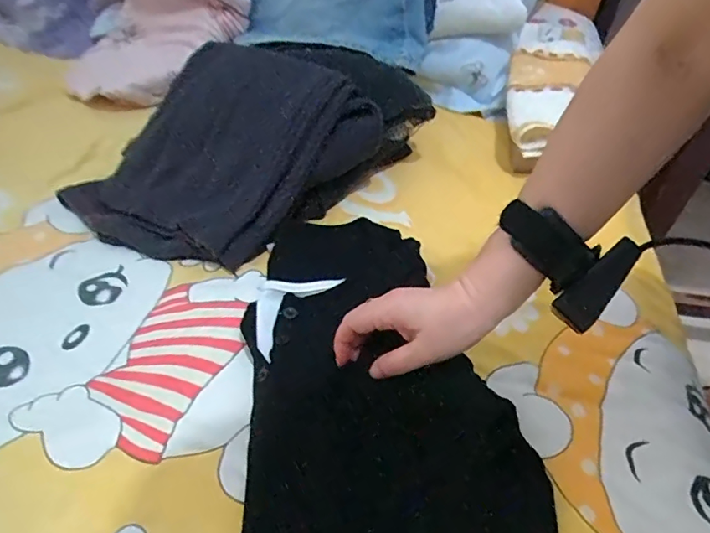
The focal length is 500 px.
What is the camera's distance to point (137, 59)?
0.795m

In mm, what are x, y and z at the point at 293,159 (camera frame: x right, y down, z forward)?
(-65, -113, 528)

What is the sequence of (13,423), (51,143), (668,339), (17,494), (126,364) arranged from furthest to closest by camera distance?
(51,143)
(668,339)
(126,364)
(13,423)
(17,494)

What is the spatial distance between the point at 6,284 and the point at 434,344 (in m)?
0.414

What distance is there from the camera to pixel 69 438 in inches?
14.39

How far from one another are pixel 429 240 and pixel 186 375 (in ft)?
0.991

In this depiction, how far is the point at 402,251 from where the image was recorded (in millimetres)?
517

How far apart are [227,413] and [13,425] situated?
6.11 inches

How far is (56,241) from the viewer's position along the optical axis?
53.3 centimetres

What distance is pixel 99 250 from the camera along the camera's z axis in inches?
20.32

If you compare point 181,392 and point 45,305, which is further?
point 45,305

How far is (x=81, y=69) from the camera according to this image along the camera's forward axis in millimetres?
809

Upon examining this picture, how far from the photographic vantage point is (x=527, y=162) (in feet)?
2.174

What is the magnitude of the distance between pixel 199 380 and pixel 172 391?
0.076 feet

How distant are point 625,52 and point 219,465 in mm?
390

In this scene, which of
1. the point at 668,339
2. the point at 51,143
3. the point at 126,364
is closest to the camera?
the point at 126,364

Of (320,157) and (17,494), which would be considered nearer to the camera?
(17,494)

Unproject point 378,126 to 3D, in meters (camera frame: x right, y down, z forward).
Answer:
(0.027, -0.161, 0.577)

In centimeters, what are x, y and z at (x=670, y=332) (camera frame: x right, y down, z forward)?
(33.1, 6.9, 52.3)

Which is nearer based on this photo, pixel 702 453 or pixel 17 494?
pixel 17 494

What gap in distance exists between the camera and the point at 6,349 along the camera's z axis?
42.4 cm

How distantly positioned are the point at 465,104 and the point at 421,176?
170 millimetres

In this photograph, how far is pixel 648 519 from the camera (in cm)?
36.8
